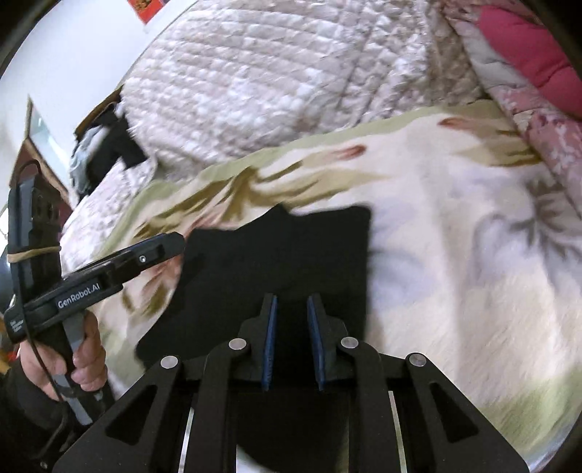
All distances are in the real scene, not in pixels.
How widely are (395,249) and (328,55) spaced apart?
35.7 cm

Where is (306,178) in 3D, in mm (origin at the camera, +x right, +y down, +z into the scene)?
(22, -86, 288)

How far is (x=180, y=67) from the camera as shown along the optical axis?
38.1 cm

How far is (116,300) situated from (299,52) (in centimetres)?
57.5

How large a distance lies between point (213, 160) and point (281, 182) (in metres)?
0.292

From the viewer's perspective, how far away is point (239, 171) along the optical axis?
425mm

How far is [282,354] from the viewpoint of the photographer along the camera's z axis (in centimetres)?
12.2

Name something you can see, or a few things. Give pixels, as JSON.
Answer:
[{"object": "pants", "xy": [291, 247]}]

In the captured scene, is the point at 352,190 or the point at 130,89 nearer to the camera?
the point at 352,190

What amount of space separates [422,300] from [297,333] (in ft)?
0.288

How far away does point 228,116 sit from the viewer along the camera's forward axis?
43.4 cm

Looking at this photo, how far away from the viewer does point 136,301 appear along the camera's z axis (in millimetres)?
309

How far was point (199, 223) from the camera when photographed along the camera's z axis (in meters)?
0.348

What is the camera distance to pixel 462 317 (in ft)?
0.354

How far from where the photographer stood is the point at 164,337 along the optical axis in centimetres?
14.9

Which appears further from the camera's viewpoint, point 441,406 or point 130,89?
point 130,89

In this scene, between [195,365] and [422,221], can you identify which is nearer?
[195,365]

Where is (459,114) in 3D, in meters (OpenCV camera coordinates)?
(0.262, -0.198, 0.225)
